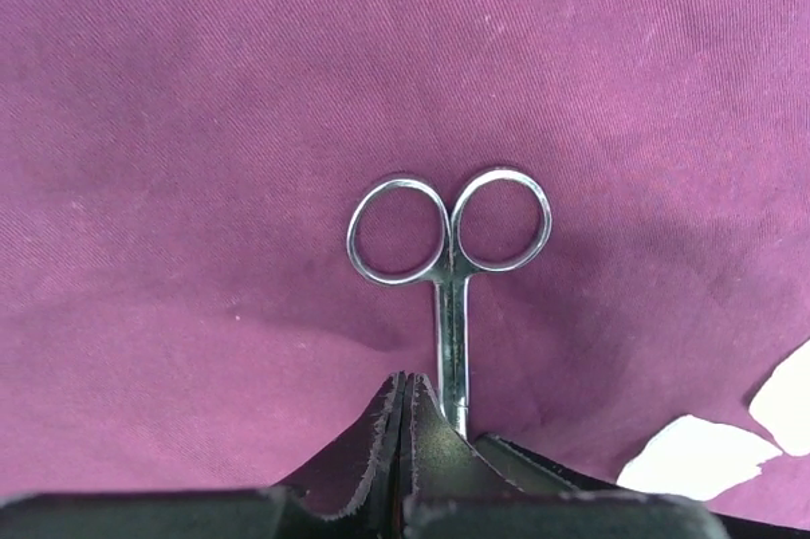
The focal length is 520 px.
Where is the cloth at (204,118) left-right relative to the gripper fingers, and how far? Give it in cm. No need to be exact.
left 4

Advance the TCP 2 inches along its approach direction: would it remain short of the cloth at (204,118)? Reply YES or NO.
NO

